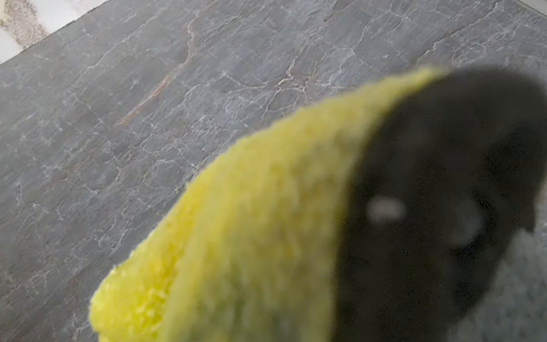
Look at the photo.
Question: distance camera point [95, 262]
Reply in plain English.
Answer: The picture puts point [95, 262] at a depth of 11.0 inches.

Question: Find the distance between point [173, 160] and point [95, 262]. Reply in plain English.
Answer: The estimated distance from point [95, 262] to point [173, 160] is 3.0 inches.

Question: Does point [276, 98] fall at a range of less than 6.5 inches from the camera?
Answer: No

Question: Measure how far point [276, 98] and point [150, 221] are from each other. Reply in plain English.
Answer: A string stretched from point [276, 98] to point [150, 221] would measure 4.4 inches.

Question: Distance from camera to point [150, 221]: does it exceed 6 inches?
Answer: Yes

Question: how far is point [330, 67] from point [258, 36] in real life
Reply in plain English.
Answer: Measured in 3D, the distance from point [258, 36] to point [330, 67] is 2.8 inches.

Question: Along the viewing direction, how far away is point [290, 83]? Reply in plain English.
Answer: Measured from the camera, point [290, 83] is 12.3 inches away.

